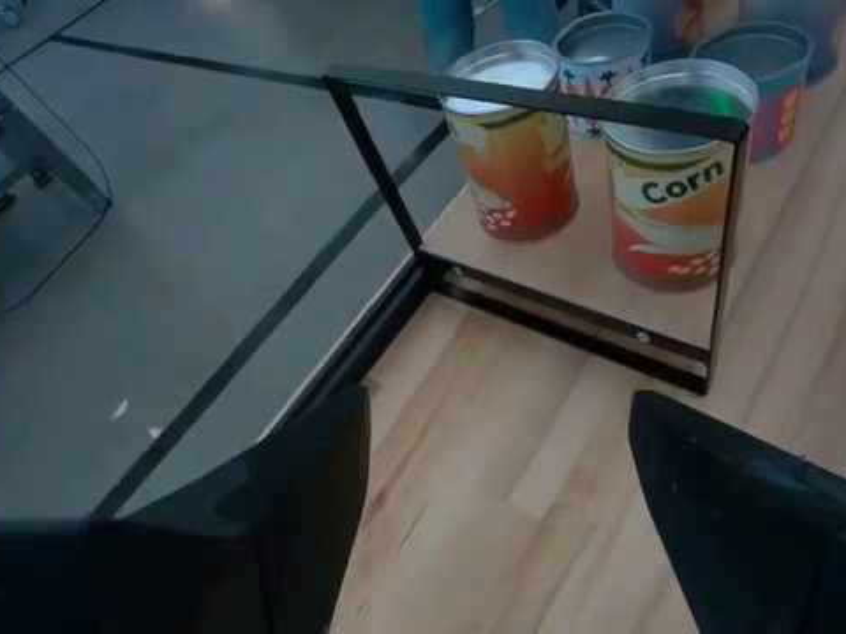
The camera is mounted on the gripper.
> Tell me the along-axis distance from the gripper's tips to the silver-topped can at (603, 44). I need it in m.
0.329
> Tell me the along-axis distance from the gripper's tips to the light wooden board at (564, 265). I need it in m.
0.245
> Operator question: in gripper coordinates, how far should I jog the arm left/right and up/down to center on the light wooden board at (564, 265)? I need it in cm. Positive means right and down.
(5.3, 3.1)
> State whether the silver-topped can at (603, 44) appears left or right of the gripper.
right
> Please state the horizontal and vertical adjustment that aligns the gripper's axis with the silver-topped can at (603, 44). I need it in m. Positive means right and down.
(0.086, -0.101)
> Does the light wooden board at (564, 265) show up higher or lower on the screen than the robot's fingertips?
higher
